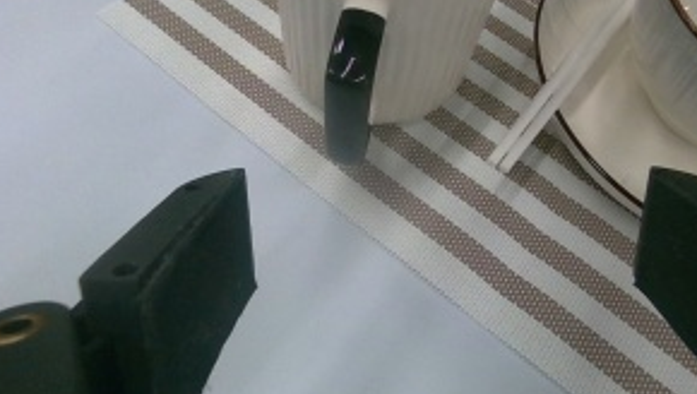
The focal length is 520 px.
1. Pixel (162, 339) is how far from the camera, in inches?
2.4in
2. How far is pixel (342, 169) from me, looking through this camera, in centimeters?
22.3cm
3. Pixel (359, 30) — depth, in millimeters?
149mm
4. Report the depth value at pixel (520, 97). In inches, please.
9.6in
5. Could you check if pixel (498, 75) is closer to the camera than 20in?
yes
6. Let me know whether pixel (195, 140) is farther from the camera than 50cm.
no
